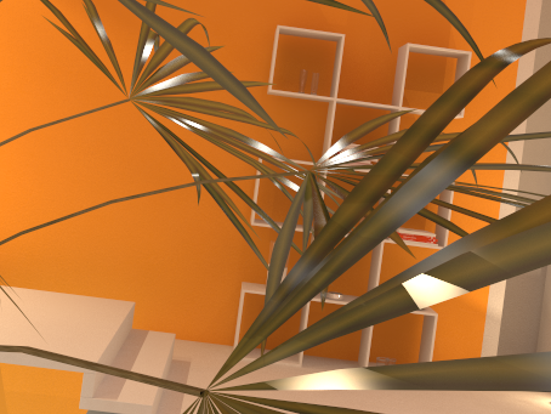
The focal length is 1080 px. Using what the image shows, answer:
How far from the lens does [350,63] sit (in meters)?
6.78

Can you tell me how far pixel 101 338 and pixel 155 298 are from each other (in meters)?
1.79

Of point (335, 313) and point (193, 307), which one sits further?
point (193, 307)

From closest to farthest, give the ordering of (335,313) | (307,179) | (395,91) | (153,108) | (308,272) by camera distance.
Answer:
(335,313), (308,272), (307,179), (153,108), (395,91)

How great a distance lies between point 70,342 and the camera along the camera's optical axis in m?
4.84

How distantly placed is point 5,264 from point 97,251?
0.57 metres

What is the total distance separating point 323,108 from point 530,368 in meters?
6.17

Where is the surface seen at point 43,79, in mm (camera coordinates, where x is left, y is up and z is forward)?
(1454, 799, 6720)

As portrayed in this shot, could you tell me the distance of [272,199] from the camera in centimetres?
682

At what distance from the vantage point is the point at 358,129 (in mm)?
1815

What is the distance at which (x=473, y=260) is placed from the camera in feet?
2.29

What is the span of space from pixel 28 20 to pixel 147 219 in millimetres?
1451

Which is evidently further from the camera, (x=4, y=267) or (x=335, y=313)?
(x=4, y=267)

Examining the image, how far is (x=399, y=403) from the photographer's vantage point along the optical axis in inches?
231

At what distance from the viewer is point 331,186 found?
1.46 m

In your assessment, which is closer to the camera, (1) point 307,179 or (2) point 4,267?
(1) point 307,179

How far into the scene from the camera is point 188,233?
6.81m

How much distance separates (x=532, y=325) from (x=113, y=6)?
11.6 feet

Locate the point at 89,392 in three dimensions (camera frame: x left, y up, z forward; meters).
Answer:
(0.77, -0.76, 4.53)

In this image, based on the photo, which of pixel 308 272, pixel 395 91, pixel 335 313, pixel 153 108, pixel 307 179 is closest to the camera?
pixel 335 313

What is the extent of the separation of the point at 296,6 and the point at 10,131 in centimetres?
196

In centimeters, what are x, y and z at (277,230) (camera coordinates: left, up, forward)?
(0, -5, 230)

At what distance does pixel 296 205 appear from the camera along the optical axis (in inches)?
67.2
